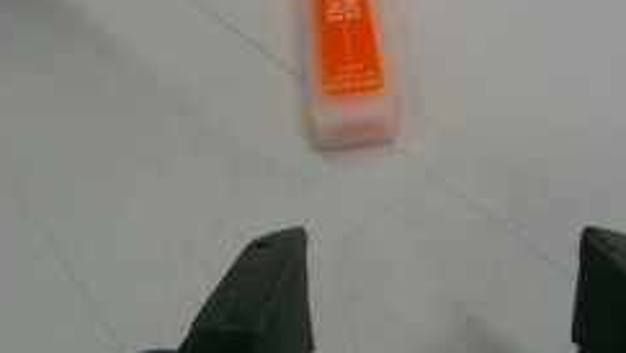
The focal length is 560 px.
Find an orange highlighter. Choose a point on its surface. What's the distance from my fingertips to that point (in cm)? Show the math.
Where the fingertips would meet: pixel (437, 271), depth ≈ 11.2 cm
Orange highlighter: pixel (351, 86), depth ≈ 16.4 cm
Ahead = object depth - fingertip depth = 16.4 - 11.2 = 5.2 cm
Right of the fingertips ≈ -2.1 cm
Down from the fingertips ≈ -5.1 cm
Straight-line distance = sqrt(ahead^2 + right^2 + down^2) = sqrt(5.2^2 + (-2.1)^2 + (-5.1)^2) = 7.6 cm
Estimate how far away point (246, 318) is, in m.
0.071
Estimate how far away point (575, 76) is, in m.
0.183
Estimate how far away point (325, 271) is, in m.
0.147
